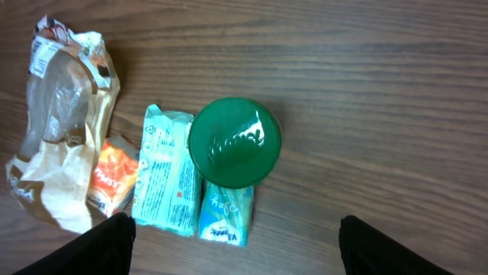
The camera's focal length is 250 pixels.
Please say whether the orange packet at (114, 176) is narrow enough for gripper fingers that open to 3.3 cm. no
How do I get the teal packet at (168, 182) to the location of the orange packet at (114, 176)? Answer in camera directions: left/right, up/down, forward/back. 5.8 cm to the left; 0.6 cm up; 0.6 cm forward
